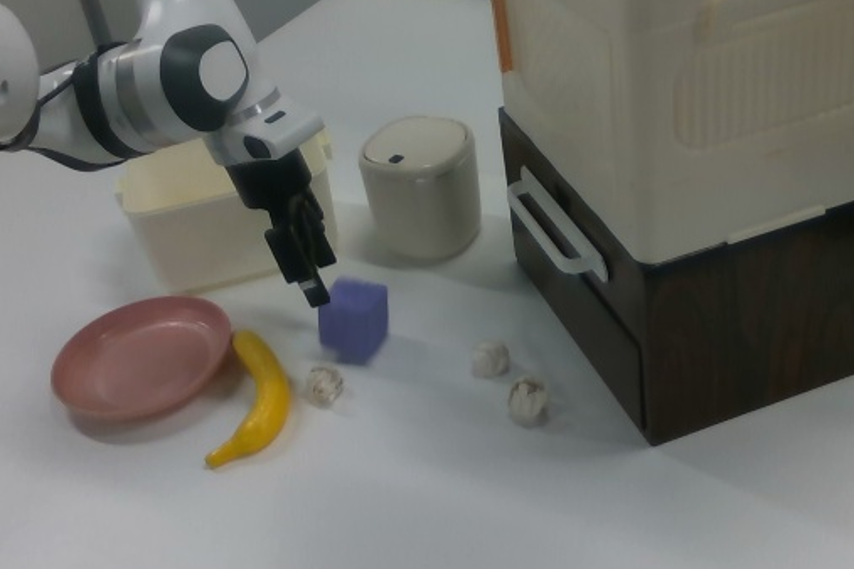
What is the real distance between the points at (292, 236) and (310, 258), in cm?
4.4
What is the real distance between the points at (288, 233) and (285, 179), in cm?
5.5
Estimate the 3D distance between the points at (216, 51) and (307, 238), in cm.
22.4
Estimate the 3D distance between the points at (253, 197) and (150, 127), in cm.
15.9
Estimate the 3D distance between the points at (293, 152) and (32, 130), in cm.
25.3
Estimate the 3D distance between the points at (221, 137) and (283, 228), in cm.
10.5
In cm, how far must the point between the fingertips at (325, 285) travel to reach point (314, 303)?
5.5
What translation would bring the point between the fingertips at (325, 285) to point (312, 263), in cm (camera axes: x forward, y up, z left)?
-6.6, 2.6, 0.5
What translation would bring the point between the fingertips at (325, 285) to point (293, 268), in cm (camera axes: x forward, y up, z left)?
-6.4, 2.1, 2.4
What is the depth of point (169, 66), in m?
0.854
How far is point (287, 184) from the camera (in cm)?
100.5
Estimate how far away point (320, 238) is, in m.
1.112
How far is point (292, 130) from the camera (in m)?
0.945
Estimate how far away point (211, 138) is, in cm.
97.7
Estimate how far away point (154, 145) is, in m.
0.897
